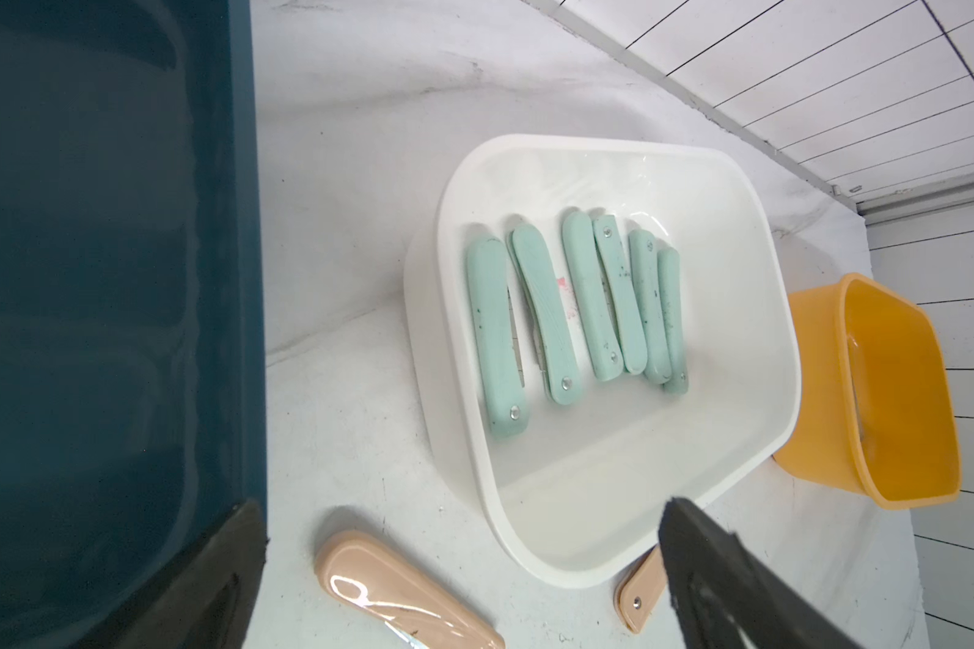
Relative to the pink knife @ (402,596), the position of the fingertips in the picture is higher.
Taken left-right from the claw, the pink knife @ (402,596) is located 20 mm left.
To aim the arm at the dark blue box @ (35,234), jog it 135 mm left and 41 mm up.
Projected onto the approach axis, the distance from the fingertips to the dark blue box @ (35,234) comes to 64 mm.
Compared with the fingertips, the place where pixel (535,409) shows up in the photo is higher.
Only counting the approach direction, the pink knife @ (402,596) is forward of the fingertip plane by 32 mm.
